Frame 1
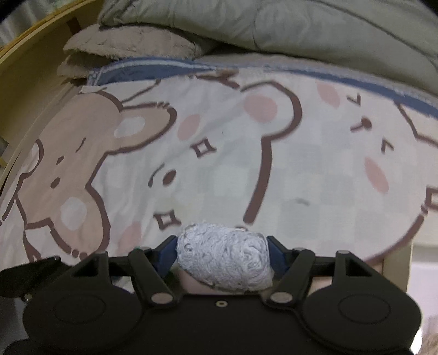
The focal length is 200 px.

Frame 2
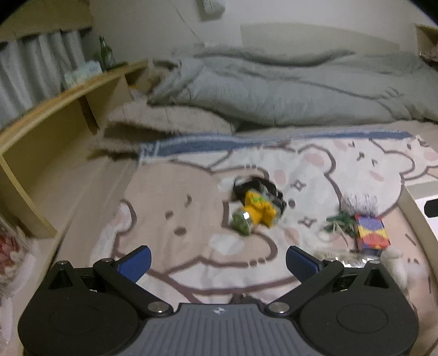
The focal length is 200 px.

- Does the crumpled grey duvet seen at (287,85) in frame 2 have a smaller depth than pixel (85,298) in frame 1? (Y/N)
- N.
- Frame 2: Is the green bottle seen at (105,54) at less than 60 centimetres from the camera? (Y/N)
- N.
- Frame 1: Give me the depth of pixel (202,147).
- About 25.1 centimetres.
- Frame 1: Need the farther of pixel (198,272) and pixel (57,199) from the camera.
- Pixel (57,199).
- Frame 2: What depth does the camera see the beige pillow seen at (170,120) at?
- About 56.2 centimetres.
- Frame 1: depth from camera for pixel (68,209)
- About 23.6 centimetres.
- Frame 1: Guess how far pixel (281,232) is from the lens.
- About 18.2 centimetres.
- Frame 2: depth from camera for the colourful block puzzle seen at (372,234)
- About 26.6 centimetres.
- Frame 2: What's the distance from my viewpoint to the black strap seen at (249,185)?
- About 40.0 centimetres.
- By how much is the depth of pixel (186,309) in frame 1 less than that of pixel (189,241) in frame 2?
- 30.3 centimetres.
